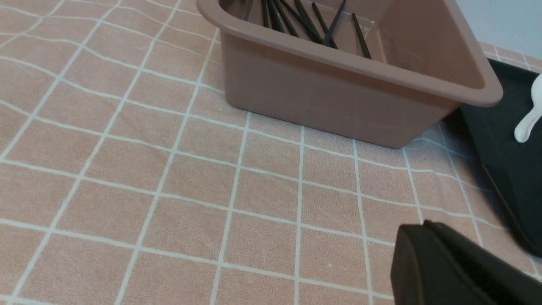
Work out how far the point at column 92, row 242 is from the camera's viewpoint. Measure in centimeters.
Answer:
21.5 centimeters
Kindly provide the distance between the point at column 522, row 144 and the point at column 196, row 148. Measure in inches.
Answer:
13.4 inches
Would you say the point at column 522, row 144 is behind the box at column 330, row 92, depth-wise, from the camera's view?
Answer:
yes
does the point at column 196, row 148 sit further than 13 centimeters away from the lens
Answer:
yes
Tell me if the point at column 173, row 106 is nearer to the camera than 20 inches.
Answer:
yes
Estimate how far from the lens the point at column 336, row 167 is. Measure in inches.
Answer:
12.1 inches
